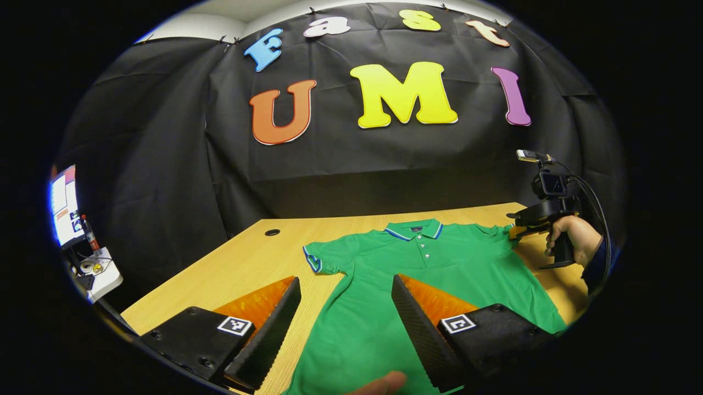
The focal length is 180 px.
- Is the shirt at 417,274 less than 30 inches out from the lens? (Y/N)
- Y
- Which object, pixel 368,229 or pixel 297,260, has more distance to the camera? Reply in plain English.
- Pixel 368,229 sits farther back.
- pixel 429,199 further from lens than pixel 482,240
(Y/N)
- Y
- Does pixel 299,119 lie farther from the camera than pixel 247,311? (Y/N)
- Y
- camera to pixel 373,291 distance pls
Reply in plain English.
- 10.4 inches, roughly.
- Please determine how far apart the shirt at 417,274 and pixel 482,240 are. Reply in plain English.
- roughly 8.7 inches
- what's the real distance pixel 368,229 to pixel 373,291
Reply in plain English.
- It's about 9.6 inches.
